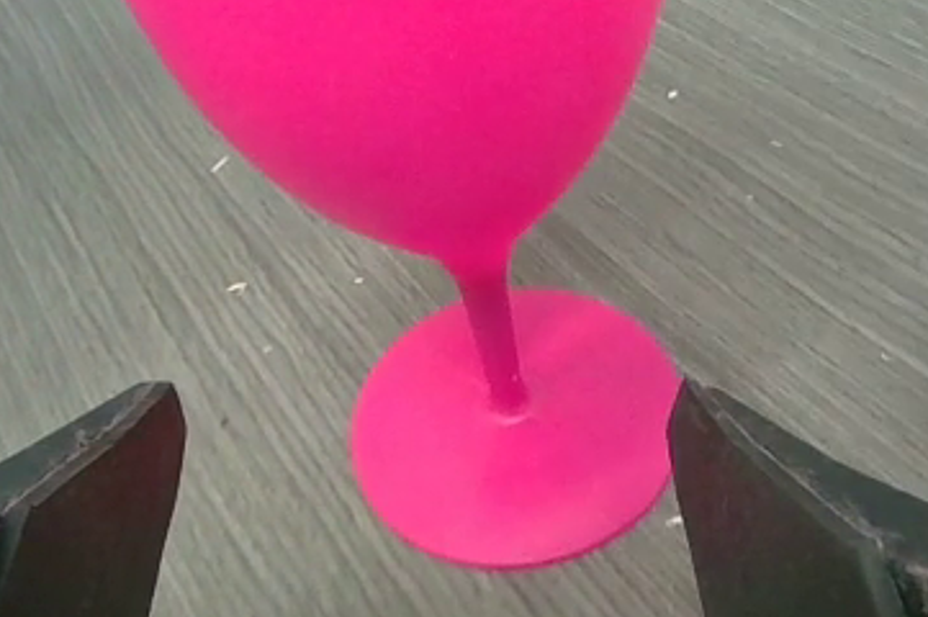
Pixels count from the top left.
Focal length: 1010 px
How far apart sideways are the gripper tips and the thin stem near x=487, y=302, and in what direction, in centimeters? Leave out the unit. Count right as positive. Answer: 1.2
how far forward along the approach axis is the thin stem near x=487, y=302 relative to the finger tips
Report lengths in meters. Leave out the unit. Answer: 0.036
